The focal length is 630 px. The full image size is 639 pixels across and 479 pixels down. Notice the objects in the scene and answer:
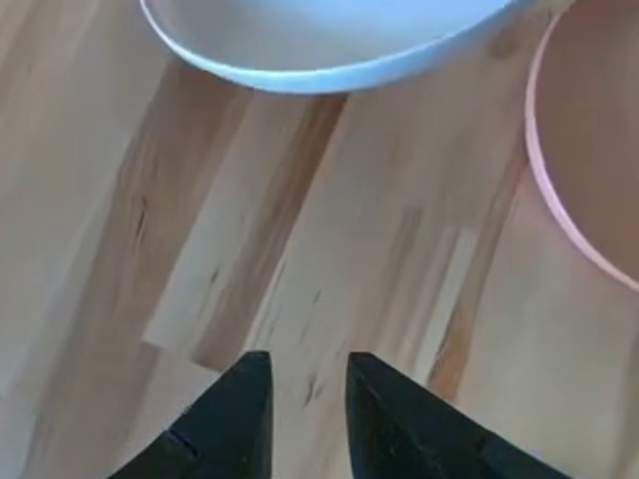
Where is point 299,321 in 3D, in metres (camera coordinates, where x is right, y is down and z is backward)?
(-0.010, 0.039, -0.299)

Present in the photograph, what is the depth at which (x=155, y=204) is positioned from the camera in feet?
0.971

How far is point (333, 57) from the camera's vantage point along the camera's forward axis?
245mm

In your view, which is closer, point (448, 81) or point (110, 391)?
point (110, 391)

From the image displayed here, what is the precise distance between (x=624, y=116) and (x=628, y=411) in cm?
15.5

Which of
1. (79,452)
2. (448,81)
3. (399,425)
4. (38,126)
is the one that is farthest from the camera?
(448,81)

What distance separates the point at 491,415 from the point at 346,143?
150mm

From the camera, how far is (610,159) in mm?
350

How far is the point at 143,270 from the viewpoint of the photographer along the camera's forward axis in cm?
28.9

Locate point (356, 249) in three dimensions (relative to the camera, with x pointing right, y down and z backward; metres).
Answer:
(0.017, 0.005, -0.312)

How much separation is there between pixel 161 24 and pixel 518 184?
19.3 centimetres

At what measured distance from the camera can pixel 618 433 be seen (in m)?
0.321

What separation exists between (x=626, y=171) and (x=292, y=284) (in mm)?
190

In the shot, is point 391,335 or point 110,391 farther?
point 391,335

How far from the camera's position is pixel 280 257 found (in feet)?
0.996

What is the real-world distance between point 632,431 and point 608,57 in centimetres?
19.7

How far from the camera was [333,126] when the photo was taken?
0.323 metres

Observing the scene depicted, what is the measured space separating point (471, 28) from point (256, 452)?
181mm

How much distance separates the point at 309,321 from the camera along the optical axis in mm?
300

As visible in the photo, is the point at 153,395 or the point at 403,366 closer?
the point at 153,395

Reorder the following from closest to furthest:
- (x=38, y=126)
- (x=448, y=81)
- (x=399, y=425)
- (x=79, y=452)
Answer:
(x=399, y=425), (x=79, y=452), (x=38, y=126), (x=448, y=81)

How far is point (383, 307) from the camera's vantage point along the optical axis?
0.309 m

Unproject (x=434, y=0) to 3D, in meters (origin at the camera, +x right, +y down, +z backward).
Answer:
(0.042, -0.088, -0.244)
